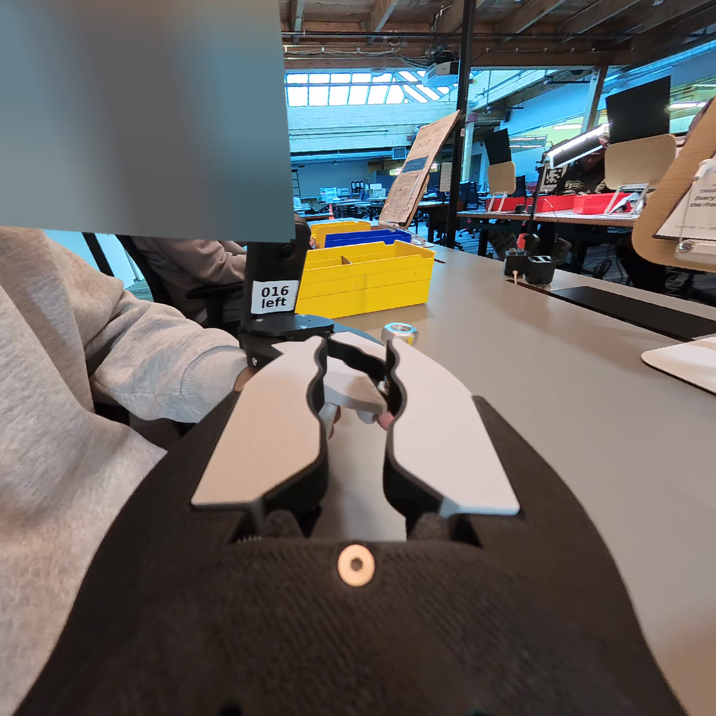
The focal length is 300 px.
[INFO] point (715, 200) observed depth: 11.6 inches.
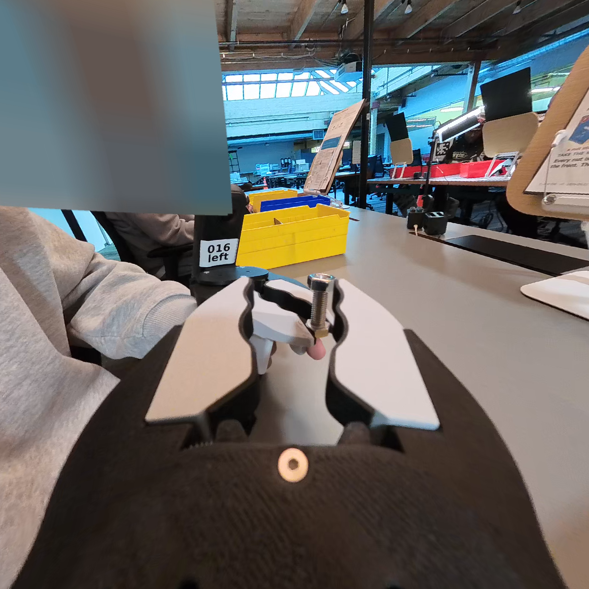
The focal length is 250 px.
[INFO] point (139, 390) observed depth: 2.7 inches.
